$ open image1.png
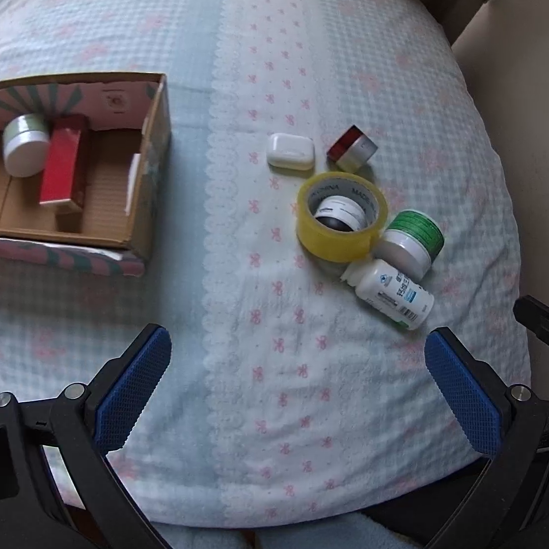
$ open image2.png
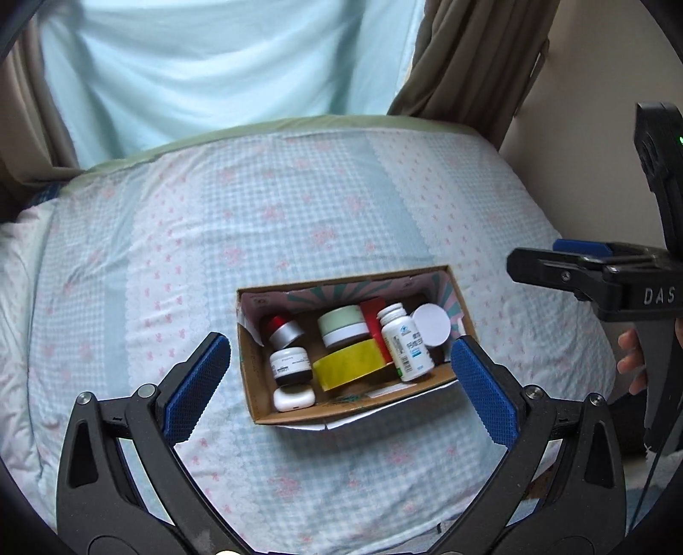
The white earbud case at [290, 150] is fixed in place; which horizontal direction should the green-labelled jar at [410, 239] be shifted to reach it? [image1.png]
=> Left.
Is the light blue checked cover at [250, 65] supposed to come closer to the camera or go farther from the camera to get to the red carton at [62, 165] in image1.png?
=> Closer.
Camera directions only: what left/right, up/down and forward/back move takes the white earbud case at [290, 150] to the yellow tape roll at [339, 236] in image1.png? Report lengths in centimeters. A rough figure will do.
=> 5 cm right; 10 cm down; 5 cm back.
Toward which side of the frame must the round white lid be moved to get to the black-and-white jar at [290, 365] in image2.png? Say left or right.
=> Left.
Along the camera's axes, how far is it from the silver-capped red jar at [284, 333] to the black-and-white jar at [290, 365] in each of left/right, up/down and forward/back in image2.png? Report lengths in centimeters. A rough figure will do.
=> 1 cm right; 4 cm down; 2 cm back.
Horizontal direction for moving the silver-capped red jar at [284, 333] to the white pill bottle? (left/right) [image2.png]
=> Right.
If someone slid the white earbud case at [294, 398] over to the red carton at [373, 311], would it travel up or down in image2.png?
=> Up.
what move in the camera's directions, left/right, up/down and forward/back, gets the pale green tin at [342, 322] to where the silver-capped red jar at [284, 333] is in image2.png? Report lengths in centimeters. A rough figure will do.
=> 8 cm left; 2 cm down; 1 cm back.
